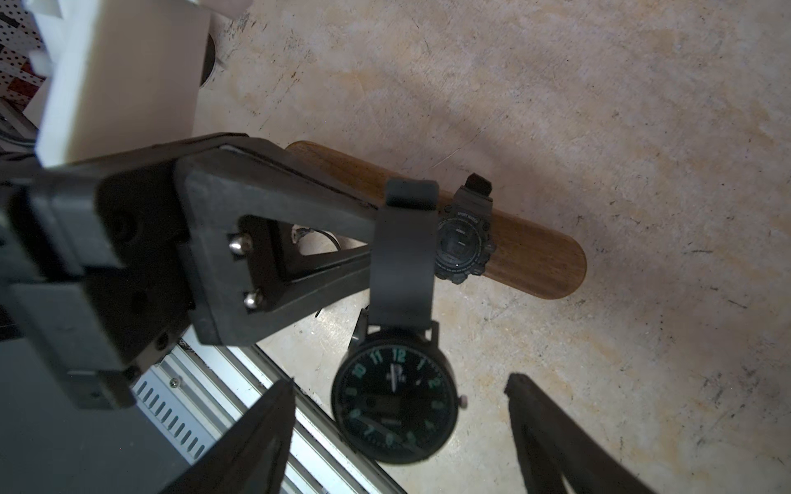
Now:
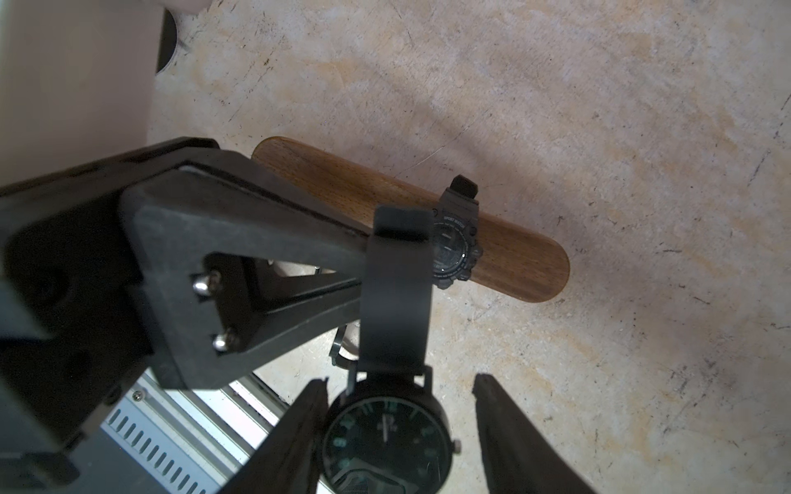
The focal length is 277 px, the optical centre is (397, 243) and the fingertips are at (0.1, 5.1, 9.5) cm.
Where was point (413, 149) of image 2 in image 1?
[429, 151]
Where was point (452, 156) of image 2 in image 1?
[469, 158]
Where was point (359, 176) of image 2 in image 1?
[377, 176]
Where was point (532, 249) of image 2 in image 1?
[547, 245]
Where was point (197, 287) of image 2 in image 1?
[233, 246]
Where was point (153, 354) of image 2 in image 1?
[195, 309]
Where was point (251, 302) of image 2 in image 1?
[277, 272]
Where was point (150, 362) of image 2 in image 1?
[191, 316]
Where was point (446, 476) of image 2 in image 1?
[451, 431]
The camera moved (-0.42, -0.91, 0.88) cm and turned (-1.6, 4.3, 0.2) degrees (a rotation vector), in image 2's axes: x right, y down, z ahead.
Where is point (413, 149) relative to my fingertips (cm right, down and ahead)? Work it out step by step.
Same point in image 1: (429, 151)
Lens distortion: small
With the camera's turn undone = (429, 151) rotated by (1.6, -4.3, -0.2) degrees = (408, 143)
Shift in y = 143 - 149 = -6 px, too small to triangulate
Depth by eye ≈ 29.6 cm
Right of the camera ≈ 1.6 cm
Down from the camera ≈ -9.3 cm
Offset = (right, down, depth) - fingertips = (1.6, -9.3, 29.6) - (0.1, 5.1, 9.5) = (1.5, -14.4, 20.1) cm
Between the fingers? no
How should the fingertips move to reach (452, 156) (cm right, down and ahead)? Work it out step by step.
Same point in image 1: (469, 158)
Lens distortion: small
With the camera's turn undone = (469, 158) rotated by (1.6, -4.3, -0.2) degrees = (447, 151)
Shift in x = 447 - 452 = -5 px, too small to triangulate
Depth by eye ≈ 29.4 cm
Right of the camera ≈ 5.8 cm
Down from the camera ≈ -8.5 cm
Offset = (right, down, depth) - fingertips = (5.8, -8.5, 29.4) - (0.1, 5.1, 9.5) = (5.7, -13.6, 19.9) cm
Between the fingers? no
